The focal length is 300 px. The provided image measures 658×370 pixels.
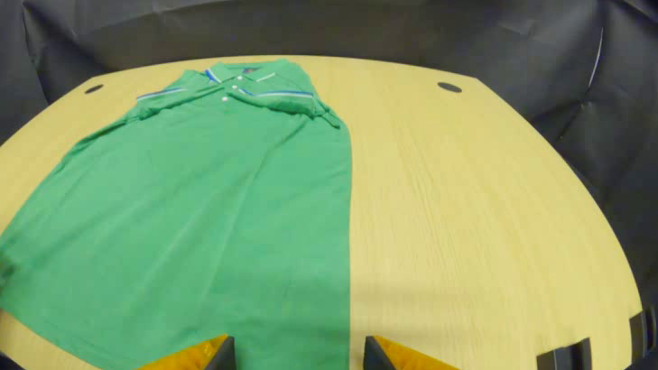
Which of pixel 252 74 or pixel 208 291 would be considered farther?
pixel 252 74

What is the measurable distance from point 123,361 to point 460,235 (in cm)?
29.5

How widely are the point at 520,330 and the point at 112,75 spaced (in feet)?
3.31

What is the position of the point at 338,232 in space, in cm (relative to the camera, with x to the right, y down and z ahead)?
(0.8, 4.4, 23.3)

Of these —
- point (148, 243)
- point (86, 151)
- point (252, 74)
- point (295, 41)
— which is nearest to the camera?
point (148, 243)

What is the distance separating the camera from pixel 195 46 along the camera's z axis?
61.2cm

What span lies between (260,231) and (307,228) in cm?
3.8

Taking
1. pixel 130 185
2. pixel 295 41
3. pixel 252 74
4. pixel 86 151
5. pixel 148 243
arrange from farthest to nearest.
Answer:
pixel 295 41 → pixel 252 74 → pixel 86 151 → pixel 130 185 → pixel 148 243

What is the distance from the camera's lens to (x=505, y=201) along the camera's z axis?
284mm

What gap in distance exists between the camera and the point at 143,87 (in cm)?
49.1

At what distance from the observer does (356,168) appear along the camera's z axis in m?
0.30

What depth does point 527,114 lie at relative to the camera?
694 mm

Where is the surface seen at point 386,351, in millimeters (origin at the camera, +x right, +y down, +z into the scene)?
(31, 91, 118)

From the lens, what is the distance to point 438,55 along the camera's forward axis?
0.64 m

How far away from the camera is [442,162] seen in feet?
1.08

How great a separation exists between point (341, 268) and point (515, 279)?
160 millimetres

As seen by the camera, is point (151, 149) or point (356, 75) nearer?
point (151, 149)

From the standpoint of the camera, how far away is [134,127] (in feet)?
1.14

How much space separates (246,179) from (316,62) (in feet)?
1.51

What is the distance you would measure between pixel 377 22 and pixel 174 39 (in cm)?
50.8

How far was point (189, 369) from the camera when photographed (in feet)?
0.29

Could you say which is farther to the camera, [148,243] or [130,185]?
[130,185]

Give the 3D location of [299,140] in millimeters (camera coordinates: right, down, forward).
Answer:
(-34, -59, 333)
